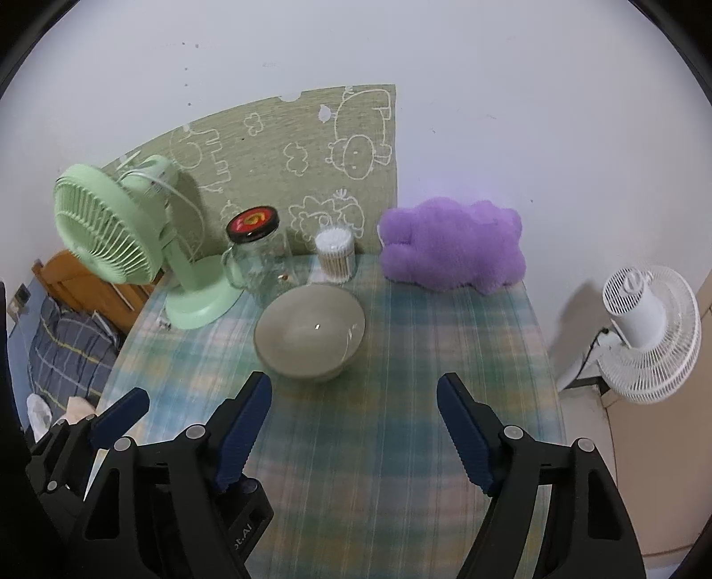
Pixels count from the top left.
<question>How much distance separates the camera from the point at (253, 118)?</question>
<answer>Around 309 millimetres.</answer>
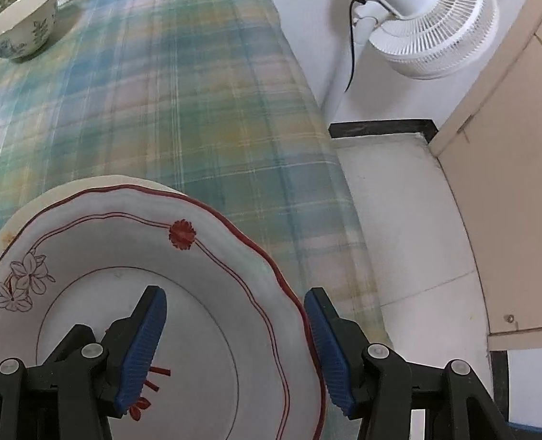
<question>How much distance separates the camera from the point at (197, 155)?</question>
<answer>Around 204 millimetres.</answer>
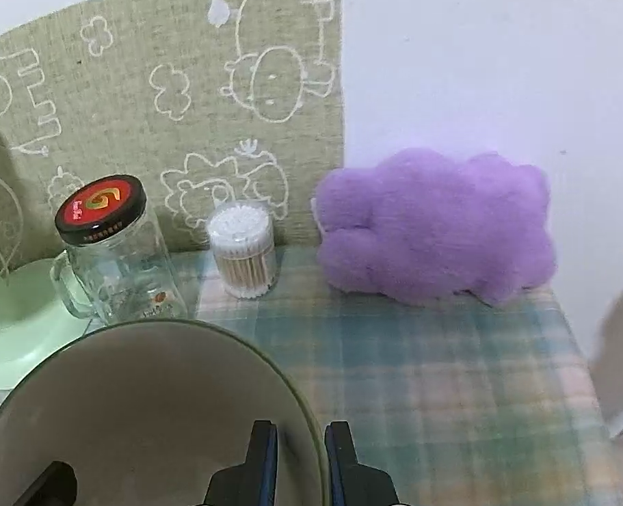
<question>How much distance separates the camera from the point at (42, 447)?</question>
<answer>Around 118 millimetres.</answer>
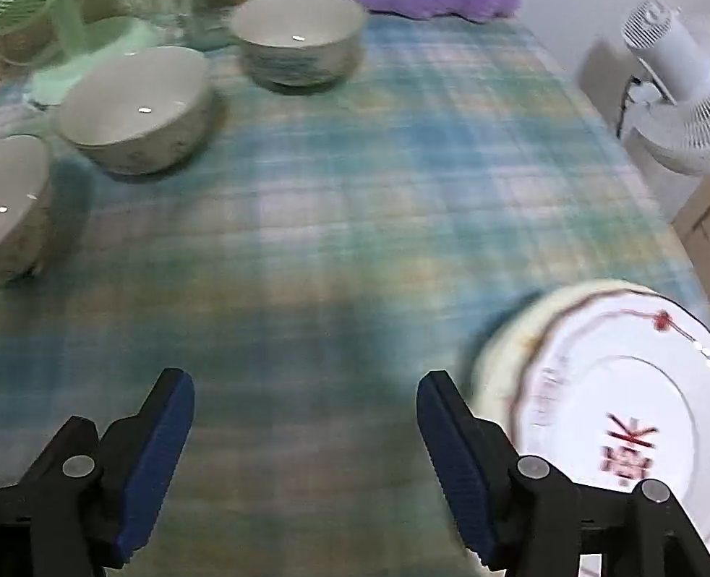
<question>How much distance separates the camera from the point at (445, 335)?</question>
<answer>Around 271 millimetres.</answer>
